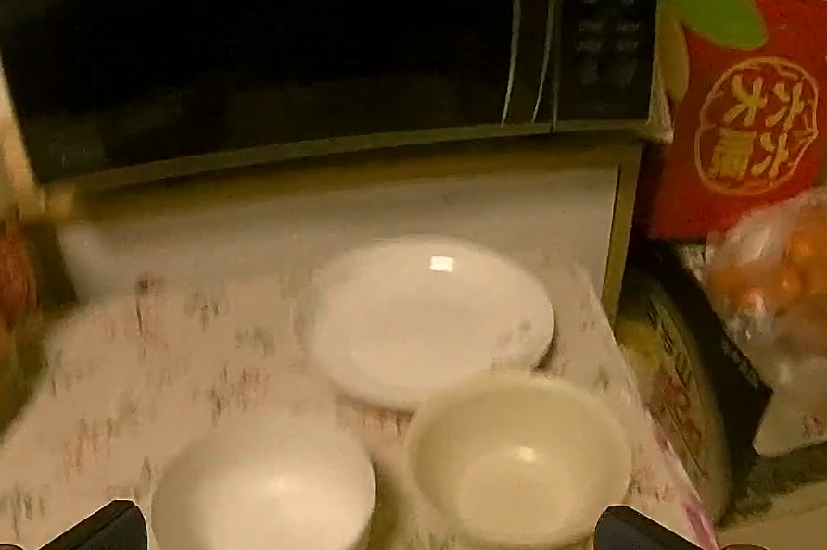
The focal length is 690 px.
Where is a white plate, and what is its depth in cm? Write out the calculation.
Position in the image: (396, 320)
Endpoints: (310, 355), (534, 277)
Size in the image = √((534 - 310)² + (355 - 277)²) = 237 px
Physical size ≈ 15.5 cm
Distance = focal length × physical size / size in the image = 690 × 15.5 / 237 = 45.1 cm
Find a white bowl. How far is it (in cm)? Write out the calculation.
Position in the image: (519, 458)
Endpoints: (453, 523), (585, 391)
Size in the image = √((585 - 453)² + (523 - 391)²) = 187 px
Physical size ≈ 9.5 cm
Distance = focal length × physical size / size in the image = 690 × 9.5 / 187 = 35.1 cm
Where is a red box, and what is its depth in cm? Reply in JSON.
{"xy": [756, 116], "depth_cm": 56.1}
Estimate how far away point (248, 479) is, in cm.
34.2
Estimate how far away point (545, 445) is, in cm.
35.1
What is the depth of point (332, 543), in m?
0.324
